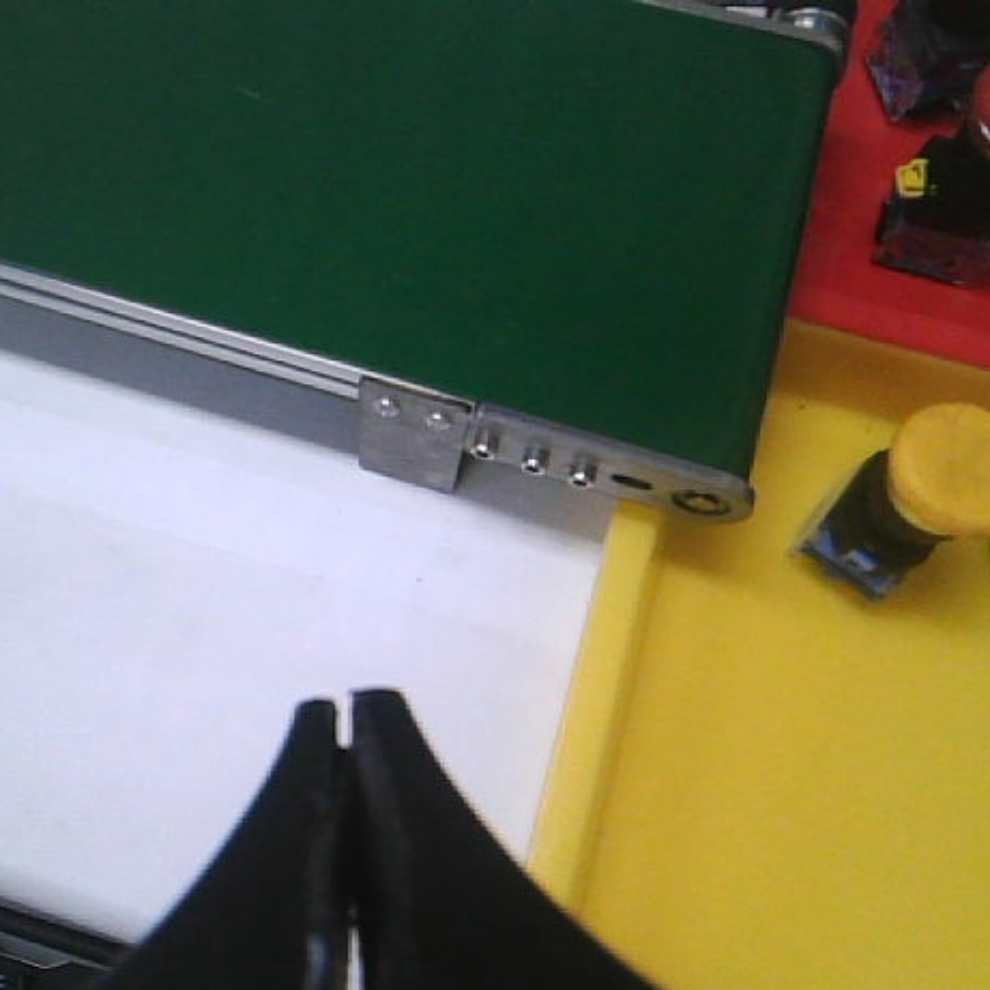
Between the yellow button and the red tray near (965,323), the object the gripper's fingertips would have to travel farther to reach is the red tray.
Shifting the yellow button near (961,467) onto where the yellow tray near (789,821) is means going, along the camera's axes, 28 mm left, 106 mm down and 41 mm forward.
